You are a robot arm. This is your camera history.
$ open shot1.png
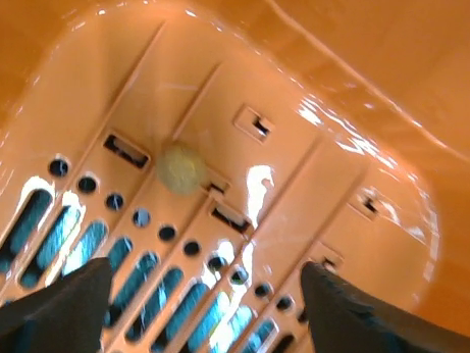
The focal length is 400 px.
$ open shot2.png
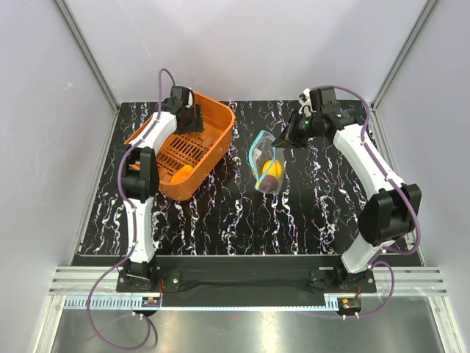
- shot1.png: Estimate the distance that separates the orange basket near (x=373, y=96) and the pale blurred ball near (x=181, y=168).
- ~0.101 m.
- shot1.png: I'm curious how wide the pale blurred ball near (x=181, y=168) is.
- ~0.026 m.
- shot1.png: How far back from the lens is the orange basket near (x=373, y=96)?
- ~0.194 m.
